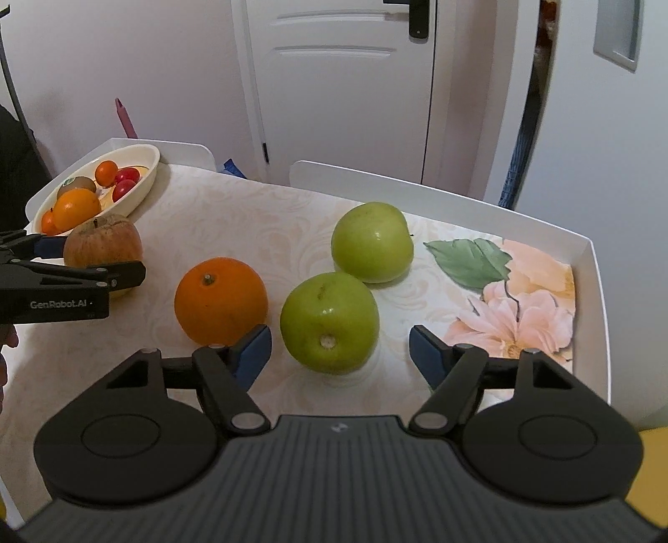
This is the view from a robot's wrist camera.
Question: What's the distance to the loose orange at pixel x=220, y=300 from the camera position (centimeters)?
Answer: 16.1 cm.

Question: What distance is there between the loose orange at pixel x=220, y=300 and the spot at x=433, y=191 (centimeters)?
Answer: 17.3 cm.

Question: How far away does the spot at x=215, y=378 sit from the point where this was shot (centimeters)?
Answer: 7.3 cm.

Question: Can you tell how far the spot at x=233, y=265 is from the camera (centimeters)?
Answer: 17.8 cm.

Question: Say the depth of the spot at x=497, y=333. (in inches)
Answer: 7.1 in.

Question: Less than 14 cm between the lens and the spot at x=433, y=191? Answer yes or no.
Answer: No.

